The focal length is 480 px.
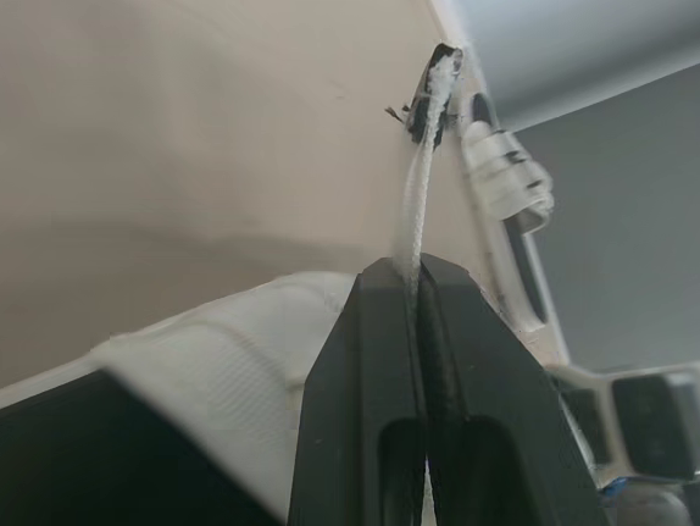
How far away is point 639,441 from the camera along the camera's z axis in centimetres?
20.3

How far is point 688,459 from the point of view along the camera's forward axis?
0.610 feet

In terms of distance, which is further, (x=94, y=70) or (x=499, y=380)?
(x=94, y=70)

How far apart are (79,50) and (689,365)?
0.830 ft

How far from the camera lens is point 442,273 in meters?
0.08

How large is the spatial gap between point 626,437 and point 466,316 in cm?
18.8

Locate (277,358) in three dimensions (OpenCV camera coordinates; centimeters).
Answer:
(-1.3, 1.8, 9.0)

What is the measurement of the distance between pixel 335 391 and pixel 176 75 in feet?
0.48

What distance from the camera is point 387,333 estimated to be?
68 mm

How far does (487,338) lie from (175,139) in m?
0.13

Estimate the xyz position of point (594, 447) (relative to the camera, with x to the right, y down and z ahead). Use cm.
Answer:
(11.6, 8.7, 22.4)

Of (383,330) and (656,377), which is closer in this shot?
(383,330)

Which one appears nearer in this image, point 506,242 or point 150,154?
point 150,154

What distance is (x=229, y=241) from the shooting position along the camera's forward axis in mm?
163

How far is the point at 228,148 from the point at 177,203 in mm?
38

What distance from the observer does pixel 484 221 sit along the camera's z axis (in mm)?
472

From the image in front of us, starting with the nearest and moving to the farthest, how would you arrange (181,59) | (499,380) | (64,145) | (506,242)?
(499,380) → (64,145) → (181,59) → (506,242)

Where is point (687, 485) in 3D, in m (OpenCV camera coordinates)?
(0.141, 0.093, 0.197)

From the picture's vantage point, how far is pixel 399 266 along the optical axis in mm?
86

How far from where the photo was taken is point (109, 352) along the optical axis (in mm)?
78

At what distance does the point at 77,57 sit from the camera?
0.14 metres

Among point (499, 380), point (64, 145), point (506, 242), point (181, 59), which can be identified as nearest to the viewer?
point (499, 380)

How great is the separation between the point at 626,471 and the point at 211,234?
7.99 inches
